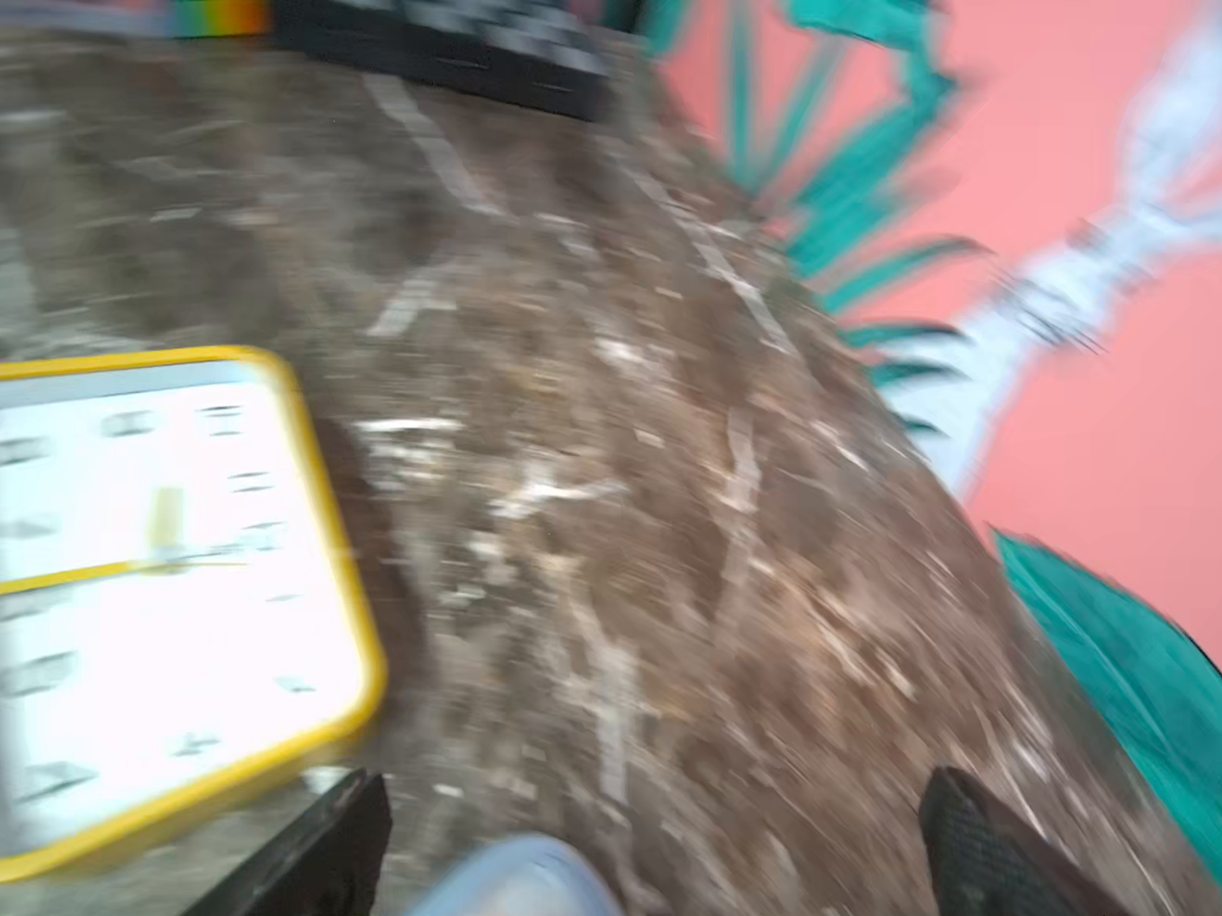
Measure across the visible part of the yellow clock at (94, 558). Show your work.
Actual span ≈ 17.3 cm
Edge pixels: (39, 362), (168, 817)
Span in the image = sqrt((168 - 39)^2 + (817 - 362)^2) = 473 px
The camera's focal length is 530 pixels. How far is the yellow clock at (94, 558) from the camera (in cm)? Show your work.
Distance from the camera = focal length * actual span / span in the image = 530 * 17.3 / 473 = 19.4 cm
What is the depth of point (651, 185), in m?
0.483
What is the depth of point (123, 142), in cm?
27.8
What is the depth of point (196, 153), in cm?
29.4
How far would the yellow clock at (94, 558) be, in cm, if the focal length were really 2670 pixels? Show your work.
Distance from the camera = focal length * actual span / span in the image = 2670 * 17.3 / 473 = 97.7 cm
